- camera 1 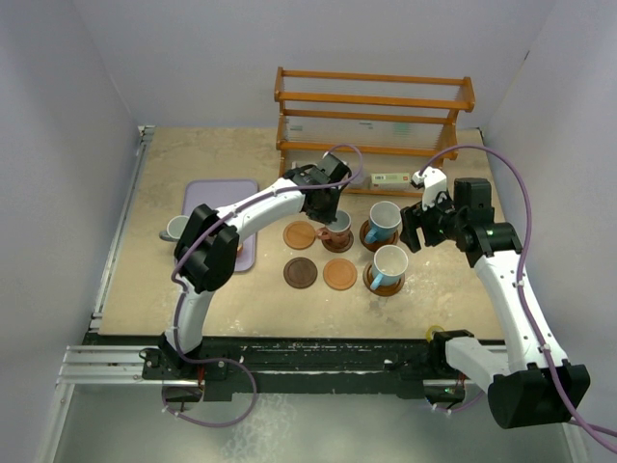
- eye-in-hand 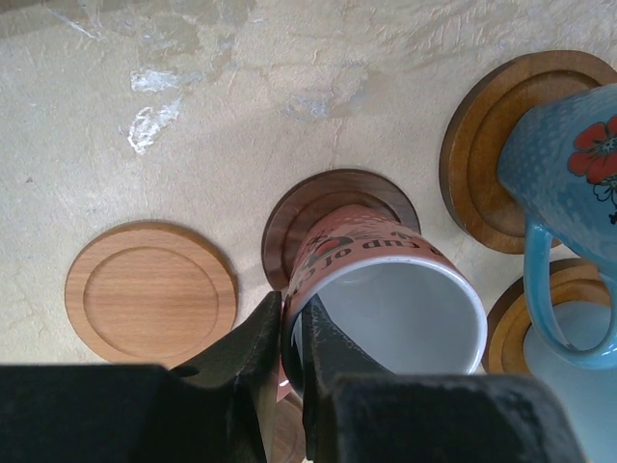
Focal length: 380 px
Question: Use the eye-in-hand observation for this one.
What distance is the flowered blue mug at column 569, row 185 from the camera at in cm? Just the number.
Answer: 13.9

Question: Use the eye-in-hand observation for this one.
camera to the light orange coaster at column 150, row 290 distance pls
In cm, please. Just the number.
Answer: 20.2

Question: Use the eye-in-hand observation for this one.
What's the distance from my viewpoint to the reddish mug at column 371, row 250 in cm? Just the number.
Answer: 11.7

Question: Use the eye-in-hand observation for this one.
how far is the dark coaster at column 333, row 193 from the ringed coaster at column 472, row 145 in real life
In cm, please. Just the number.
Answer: 7.8

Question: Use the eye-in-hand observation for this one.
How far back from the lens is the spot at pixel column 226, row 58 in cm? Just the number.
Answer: 17.4

